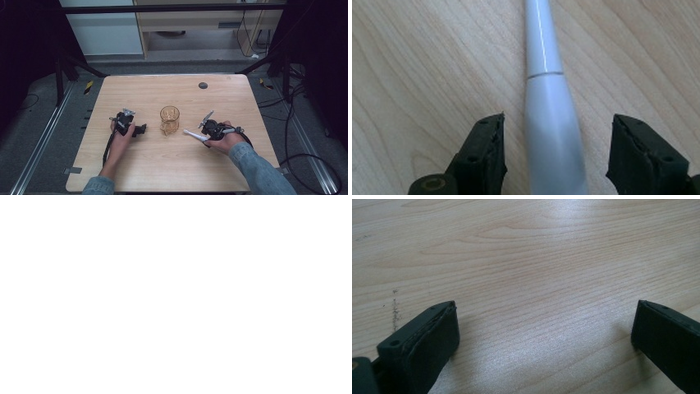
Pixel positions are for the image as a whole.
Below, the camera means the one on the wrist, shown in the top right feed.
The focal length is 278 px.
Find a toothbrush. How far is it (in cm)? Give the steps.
Position in the image: (550, 143)
Endpoints: (525, 122), (576, 117)
Size in the image = √((576 − 525)² + (122 − 117)²) = 51 px
Real size ≈ 1.8 cm
Distance from the camera = focal length × real size / size in the image = 278 × 1.8 / 51 = 9.8 cm
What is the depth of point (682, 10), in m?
0.138
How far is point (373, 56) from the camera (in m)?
0.124
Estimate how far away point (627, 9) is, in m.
0.135
